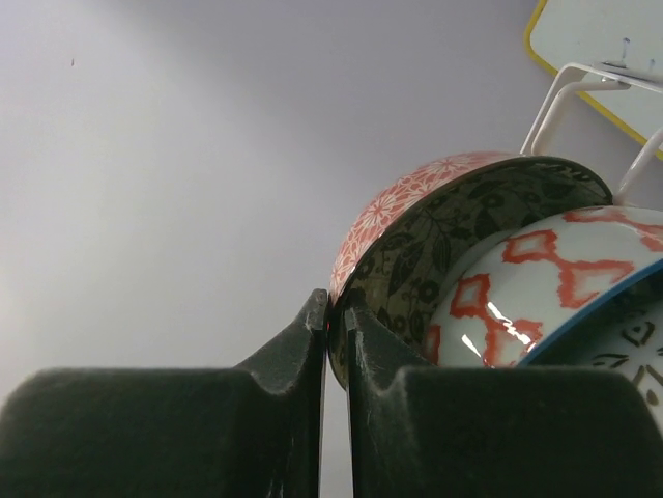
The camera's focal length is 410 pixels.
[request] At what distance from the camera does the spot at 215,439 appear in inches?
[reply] 1.2in.
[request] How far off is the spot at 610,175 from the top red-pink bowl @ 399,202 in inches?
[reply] 13.7in.
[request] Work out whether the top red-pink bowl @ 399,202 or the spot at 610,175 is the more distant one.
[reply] The spot at 610,175.
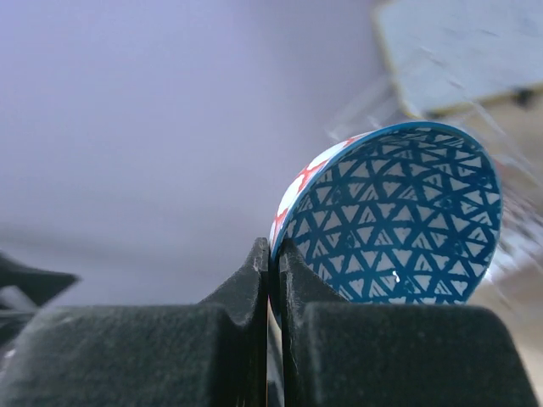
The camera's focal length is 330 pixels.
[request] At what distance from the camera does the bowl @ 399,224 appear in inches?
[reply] 7.5in.
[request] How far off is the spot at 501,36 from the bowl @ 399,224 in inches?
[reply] 18.1in.
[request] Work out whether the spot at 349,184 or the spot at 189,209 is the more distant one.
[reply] The spot at 189,209.
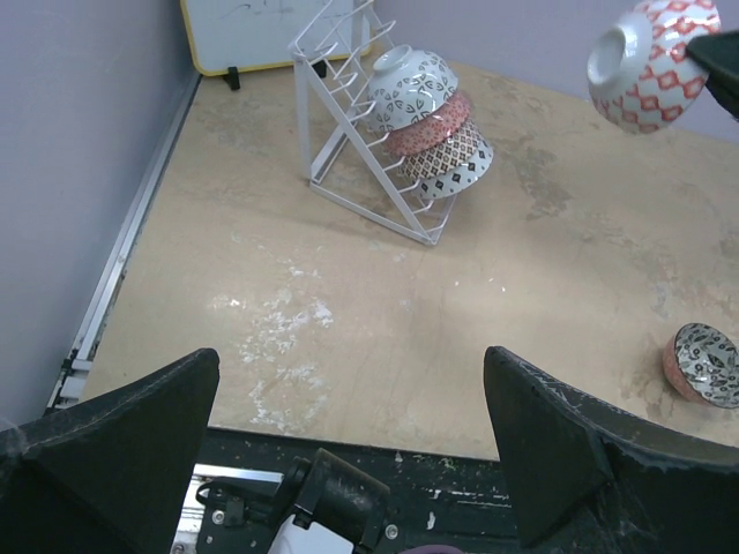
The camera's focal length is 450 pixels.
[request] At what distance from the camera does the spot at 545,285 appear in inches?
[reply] 26.0in.
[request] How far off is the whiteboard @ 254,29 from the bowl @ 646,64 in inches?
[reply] 20.7in.
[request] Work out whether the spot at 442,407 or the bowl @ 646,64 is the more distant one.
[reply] The spot at 442,407.
